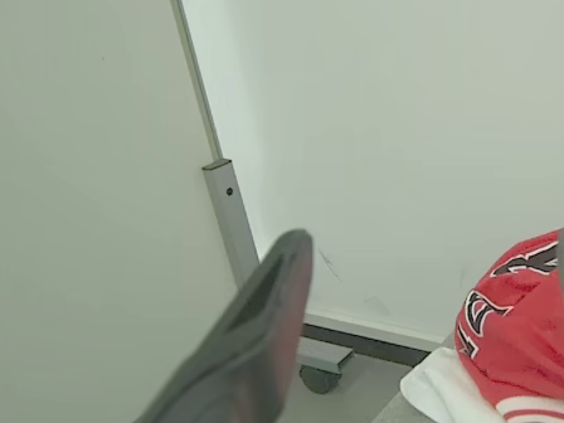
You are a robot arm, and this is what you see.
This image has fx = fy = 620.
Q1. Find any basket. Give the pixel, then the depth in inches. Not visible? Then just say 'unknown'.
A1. unknown

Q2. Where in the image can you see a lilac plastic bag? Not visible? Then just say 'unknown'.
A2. unknown

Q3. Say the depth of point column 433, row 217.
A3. Roughly 33.0 inches

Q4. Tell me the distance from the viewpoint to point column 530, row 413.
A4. Roughly 12.2 inches

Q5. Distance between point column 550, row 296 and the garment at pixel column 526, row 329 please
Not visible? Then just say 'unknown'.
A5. Roughly 2.2 inches

